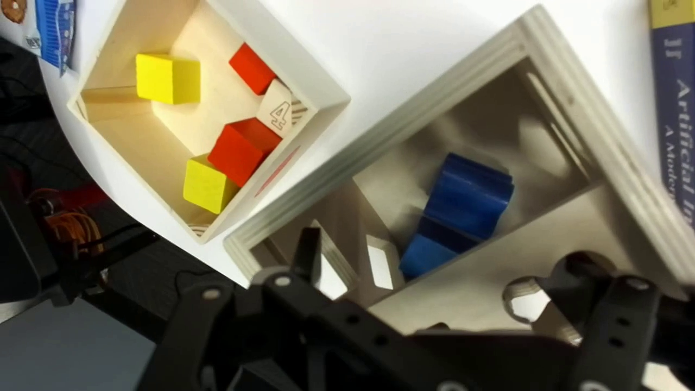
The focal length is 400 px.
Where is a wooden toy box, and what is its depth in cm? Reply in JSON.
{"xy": [158, 133], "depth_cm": 31.4}
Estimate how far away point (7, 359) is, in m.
1.28
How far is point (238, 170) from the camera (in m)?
0.25
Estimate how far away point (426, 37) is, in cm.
25.0
